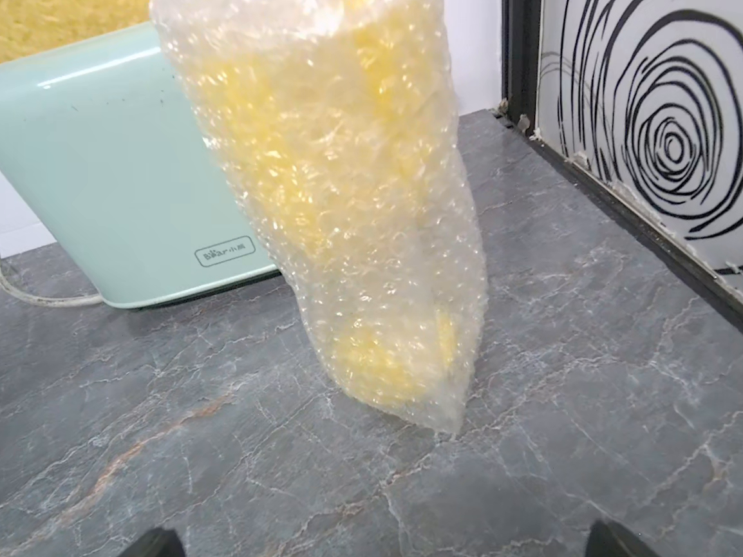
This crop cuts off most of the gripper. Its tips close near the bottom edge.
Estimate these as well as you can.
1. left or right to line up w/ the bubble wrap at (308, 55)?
Going by the photo, left.
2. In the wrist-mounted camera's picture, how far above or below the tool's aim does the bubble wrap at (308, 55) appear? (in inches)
Target offset 3.6 inches up.
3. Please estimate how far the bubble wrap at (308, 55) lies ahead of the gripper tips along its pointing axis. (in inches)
Roughly 3.1 inches.
